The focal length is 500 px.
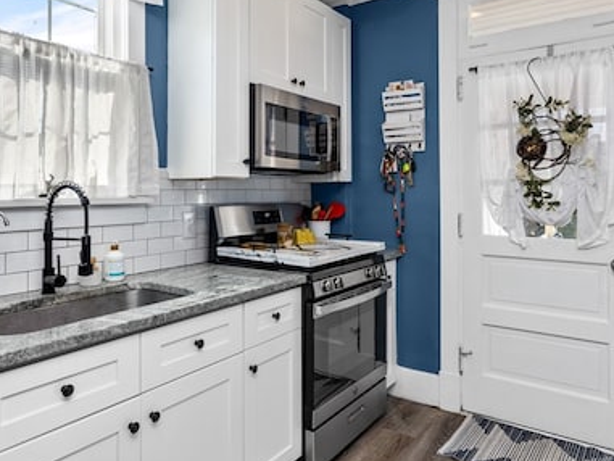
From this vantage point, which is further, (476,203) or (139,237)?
(476,203)

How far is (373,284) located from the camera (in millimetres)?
2721

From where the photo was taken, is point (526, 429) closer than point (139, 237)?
No

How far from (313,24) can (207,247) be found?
4.68ft

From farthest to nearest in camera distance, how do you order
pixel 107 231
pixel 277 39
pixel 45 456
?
pixel 277 39, pixel 107 231, pixel 45 456

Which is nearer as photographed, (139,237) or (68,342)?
(68,342)

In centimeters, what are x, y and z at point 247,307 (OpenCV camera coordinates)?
(-23, 29, 196)

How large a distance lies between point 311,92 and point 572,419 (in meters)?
2.22

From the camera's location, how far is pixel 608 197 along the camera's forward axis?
245 centimetres

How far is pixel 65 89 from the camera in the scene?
193 centimetres

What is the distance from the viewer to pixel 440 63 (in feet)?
9.55

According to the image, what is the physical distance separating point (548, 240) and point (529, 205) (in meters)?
0.21

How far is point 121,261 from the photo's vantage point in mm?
2068

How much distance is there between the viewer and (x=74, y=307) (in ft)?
6.21

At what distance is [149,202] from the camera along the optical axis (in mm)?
2311

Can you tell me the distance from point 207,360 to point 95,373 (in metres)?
0.44

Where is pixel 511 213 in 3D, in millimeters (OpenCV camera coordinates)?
(1112, -99, 2730)

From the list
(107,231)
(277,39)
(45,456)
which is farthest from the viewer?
(277,39)

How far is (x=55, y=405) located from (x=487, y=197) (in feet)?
7.62

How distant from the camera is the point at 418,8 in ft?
9.83

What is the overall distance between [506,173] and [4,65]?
241cm

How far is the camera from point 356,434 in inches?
104

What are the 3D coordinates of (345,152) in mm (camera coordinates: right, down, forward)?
(251, -515, 3211)
